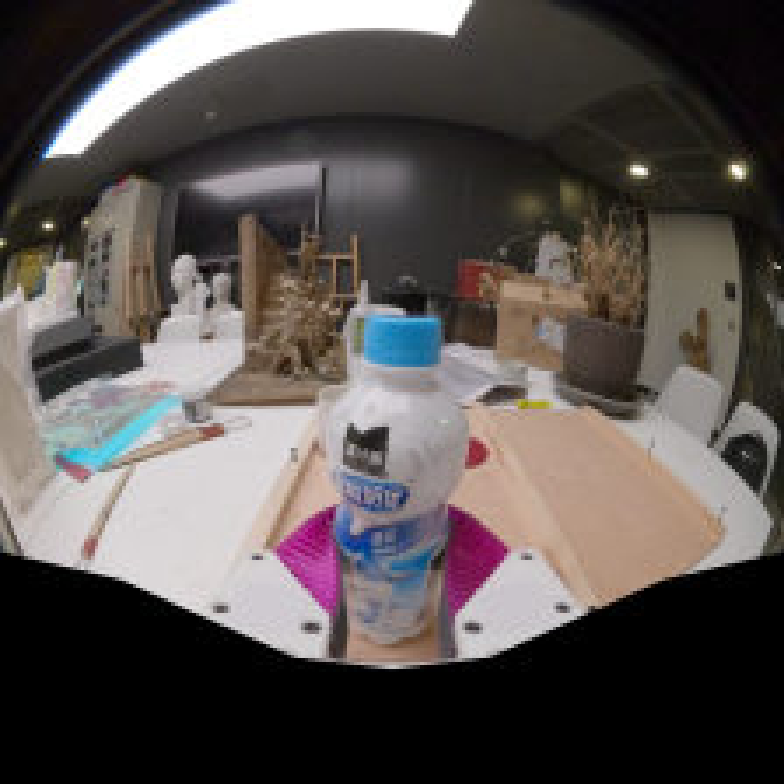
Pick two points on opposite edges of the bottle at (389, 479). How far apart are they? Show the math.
Real size: about 4.4 cm
Edge pixels: (330, 479), (460, 479)
Size in the image = 460 - 330 = 130 px
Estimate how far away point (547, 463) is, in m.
0.393
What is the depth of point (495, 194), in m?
2.268
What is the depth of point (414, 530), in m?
0.102
